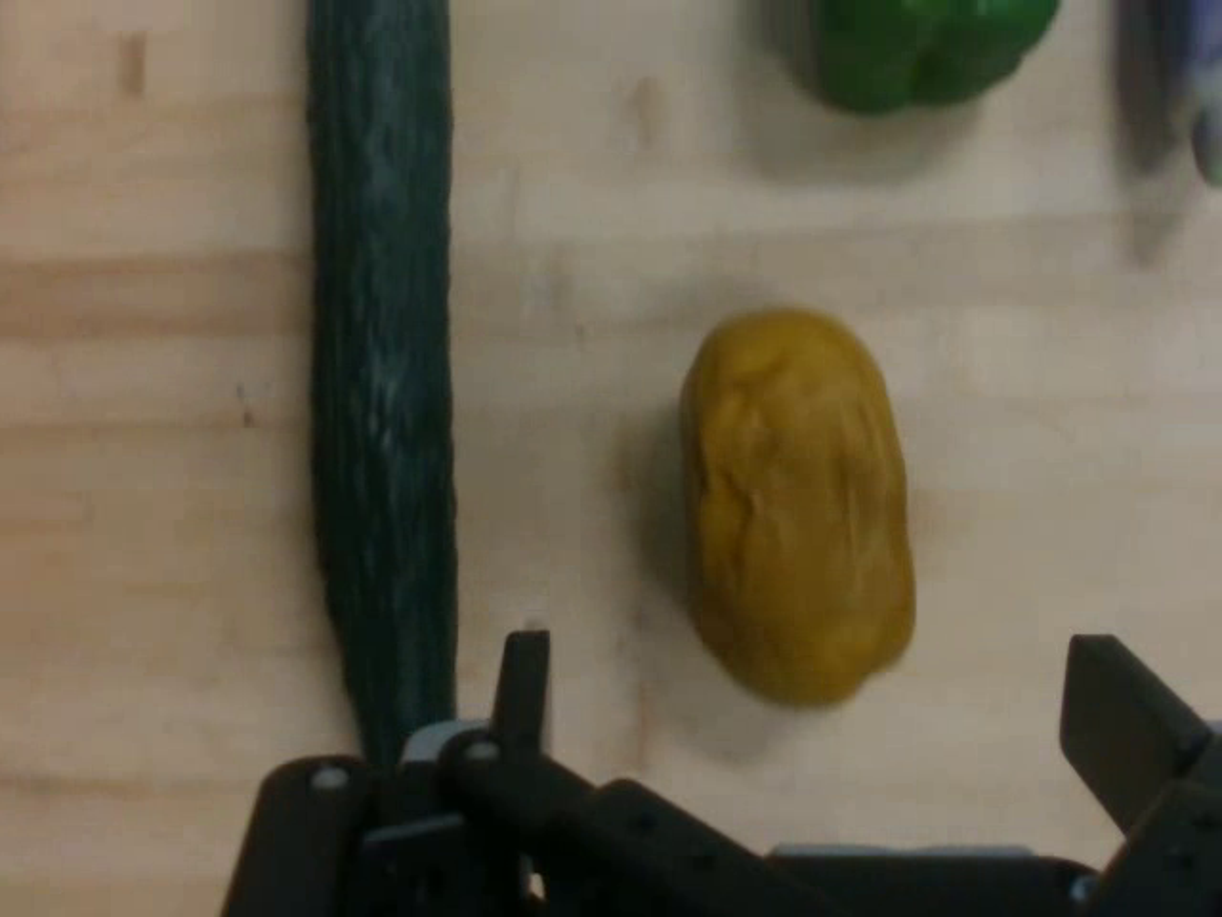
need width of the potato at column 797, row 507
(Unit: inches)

1.9

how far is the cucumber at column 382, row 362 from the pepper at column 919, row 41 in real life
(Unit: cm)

15.1

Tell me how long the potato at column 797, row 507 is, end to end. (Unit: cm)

9.5

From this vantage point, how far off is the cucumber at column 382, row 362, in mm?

281

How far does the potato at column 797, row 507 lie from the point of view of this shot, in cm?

25.5

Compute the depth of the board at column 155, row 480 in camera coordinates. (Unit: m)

0.318

